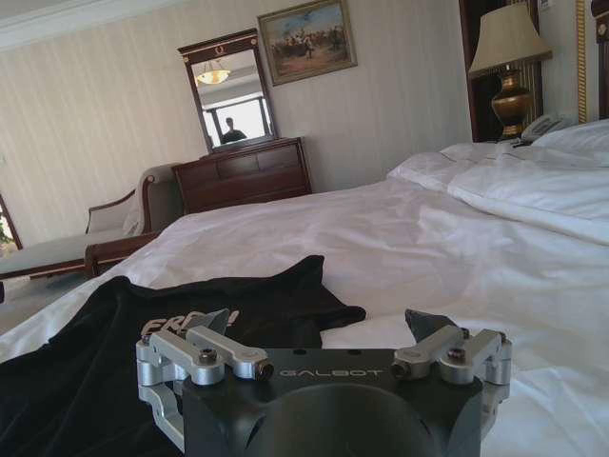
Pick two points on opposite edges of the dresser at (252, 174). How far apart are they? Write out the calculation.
True span ~ 113.4 cm
Opposite edges: (180, 189), (305, 164)
Apparent span = sqrt((305 - 180)**2 + (189 - 164)**2) = 127 px
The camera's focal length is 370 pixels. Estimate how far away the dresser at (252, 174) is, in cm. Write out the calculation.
Distance = focal length * true span / apparent span = 370 * 113.4 / 127 = 330.4 cm
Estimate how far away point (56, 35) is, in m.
3.505
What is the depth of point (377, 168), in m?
3.646
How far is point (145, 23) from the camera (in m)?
3.434
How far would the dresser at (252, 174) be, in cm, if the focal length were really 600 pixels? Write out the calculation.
Distance = focal length * true span / apparent span = 600 * 113.4 / 127 = 535.7 cm
